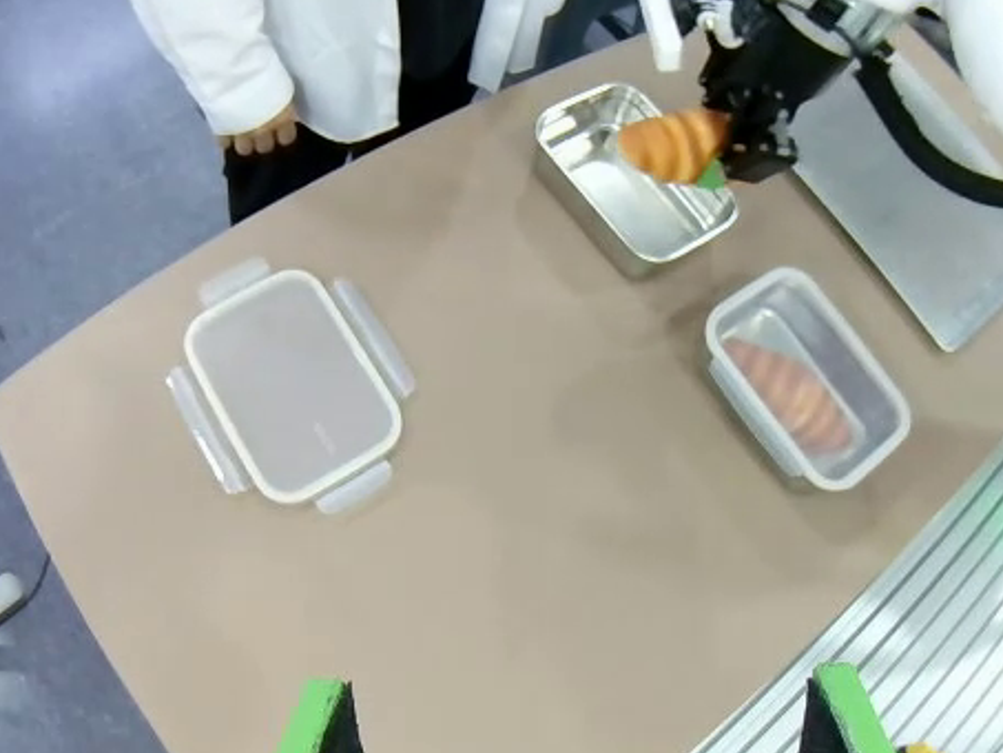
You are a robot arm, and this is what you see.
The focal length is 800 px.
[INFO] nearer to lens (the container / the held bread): the held bread
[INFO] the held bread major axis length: 3.2 inches
